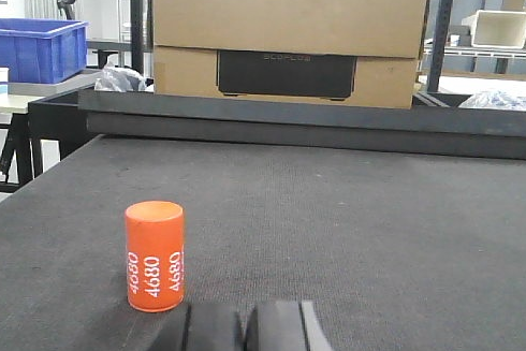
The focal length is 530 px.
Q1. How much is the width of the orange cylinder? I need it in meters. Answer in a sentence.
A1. My estimate is 0.043 m.

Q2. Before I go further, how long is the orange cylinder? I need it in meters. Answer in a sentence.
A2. I make the orange cylinder about 0.087 m.

